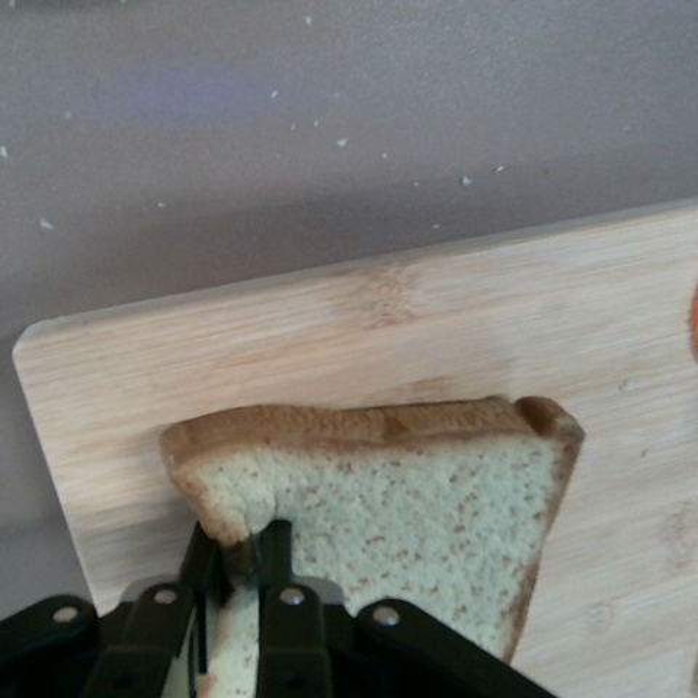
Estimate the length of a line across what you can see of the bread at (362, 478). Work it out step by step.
Physical span ≈ 11.0 cm
Edges: (183, 422), (544, 535)
Span in the image = √((544 − 183)² + (535 − 422)²) = 378 px
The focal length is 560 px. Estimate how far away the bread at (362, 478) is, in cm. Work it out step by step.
Distance = focal length × physical span ÷ span in the image = 560 × 11.0 ÷ 378 = 16.3 cm
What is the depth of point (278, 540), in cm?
14.4
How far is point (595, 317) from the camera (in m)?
0.174
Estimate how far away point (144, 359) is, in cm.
14.6
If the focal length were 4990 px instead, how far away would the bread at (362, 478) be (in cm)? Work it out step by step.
Distance = focal length × physical span ÷ span in the image = 4990 × 11.0 ÷ 378 = 145.2 cm
